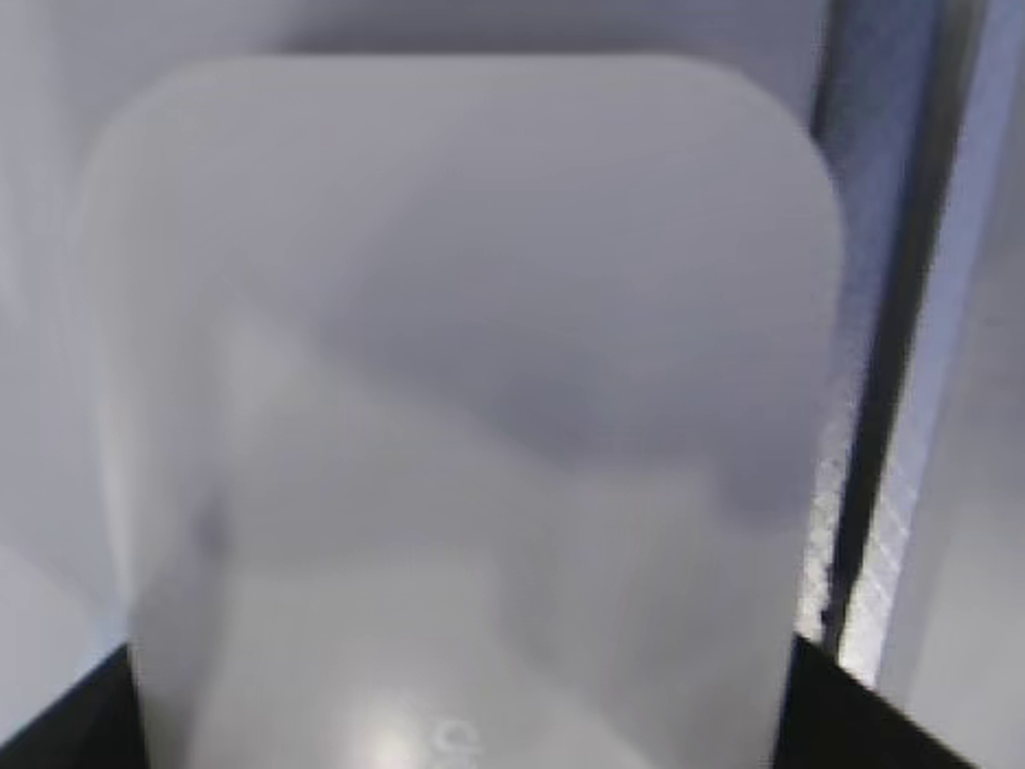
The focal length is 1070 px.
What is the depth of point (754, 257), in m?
0.085
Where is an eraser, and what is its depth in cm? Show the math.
Position in the image: (463, 491)
Opposite edges: (119, 546), (802, 546)
Span in the image = 802 − 119 = 683 px
True span ≈ 5.9 cm
Depth = focal length × true span / span in the image = 1070 × 5.9 / 683 = 9.2 cm
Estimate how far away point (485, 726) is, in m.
0.099
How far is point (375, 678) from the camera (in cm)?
9.8
